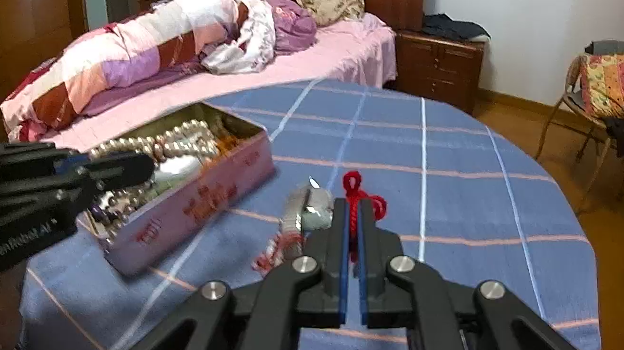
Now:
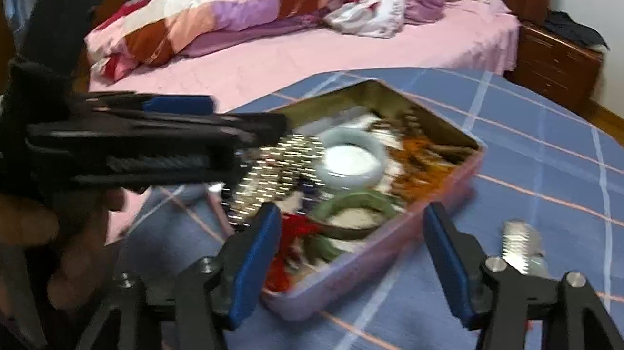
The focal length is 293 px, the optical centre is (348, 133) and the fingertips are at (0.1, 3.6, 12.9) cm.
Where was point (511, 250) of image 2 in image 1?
[290, 208]
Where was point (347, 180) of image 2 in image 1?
[170, 177]
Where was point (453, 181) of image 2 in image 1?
[227, 158]
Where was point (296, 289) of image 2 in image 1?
[117, 241]
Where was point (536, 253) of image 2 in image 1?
[326, 208]
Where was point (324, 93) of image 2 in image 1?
[158, 119]
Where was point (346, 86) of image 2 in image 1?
[177, 111]
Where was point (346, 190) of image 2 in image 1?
[167, 183]
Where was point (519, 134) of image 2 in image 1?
[333, 121]
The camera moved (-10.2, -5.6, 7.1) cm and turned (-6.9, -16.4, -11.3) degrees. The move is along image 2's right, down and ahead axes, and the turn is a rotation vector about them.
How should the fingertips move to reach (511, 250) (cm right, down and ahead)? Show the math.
Match in image 1: (290, 208)
Lens distortion: too large to triangulate
Depth ≈ 17.3 cm
Right of the camera ≈ 11.6 cm
Down from the camera ≈ 8.3 cm
Offset = (right, down, depth) - fingertips = (11.6, 8.3, 17.3) - (0.1, 3.6, 12.9) = (11.5, 4.7, 4.4) cm
If I closed now, would that point be between the fingertips? no
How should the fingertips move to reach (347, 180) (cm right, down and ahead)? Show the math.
Match in image 1: (170, 177)
Lens distortion: too large to triangulate
Depth ≈ 22.9 cm
Right of the camera = (x - centre x) · depth / focal length = (347 - 348) · 22.9 / 293 = -0.1 cm
Down from the camera = (y - centre y) · depth / focal length = (180 - 133) · 22.9 / 293 = 3.7 cm
Offset = (right, down, depth) - fingertips = (-0.1, 3.7, 22.9) - (0.1, 3.6, 12.9) = (-0.2, 0.1, 10.0) cm
If I closed now, would that point be between the fingertips? no
